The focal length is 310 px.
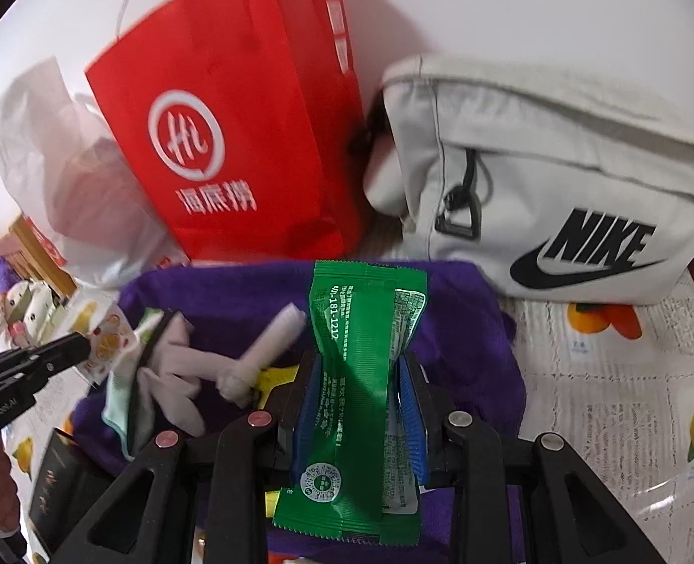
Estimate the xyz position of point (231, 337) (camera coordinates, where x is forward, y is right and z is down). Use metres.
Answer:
(0.260, -0.104, 0.049)

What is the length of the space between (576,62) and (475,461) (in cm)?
34.1

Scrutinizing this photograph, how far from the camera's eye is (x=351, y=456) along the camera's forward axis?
9.9 cm

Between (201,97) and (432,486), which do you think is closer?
(432,486)

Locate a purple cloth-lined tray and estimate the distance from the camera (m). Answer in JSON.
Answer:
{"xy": [459, 292], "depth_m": 0.196}

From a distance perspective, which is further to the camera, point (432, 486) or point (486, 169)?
point (486, 169)

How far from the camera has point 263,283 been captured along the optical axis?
0.267 metres

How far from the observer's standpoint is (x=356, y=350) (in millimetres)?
120

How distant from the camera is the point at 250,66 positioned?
0.158m

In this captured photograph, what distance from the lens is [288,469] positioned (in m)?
0.065

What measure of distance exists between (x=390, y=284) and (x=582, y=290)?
0.174 m

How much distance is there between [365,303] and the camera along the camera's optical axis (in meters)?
0.132

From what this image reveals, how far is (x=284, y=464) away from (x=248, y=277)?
0.722 ft

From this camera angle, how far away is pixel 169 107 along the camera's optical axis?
0.618 feet

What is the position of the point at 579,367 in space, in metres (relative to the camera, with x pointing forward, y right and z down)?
(0.182, 0.178, 0.066)

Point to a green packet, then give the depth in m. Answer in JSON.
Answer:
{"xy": [359, 367], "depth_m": 0.116}

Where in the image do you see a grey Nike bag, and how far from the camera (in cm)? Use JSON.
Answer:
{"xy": [555, 191], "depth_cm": 15.8}

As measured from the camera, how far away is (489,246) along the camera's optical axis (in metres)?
0.199

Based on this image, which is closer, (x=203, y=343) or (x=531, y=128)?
(x=531, y=128)

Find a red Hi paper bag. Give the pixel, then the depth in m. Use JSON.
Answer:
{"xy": [233, 141], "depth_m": 0.205}

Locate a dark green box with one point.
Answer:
[58, 487]

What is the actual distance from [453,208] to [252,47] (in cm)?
17.5
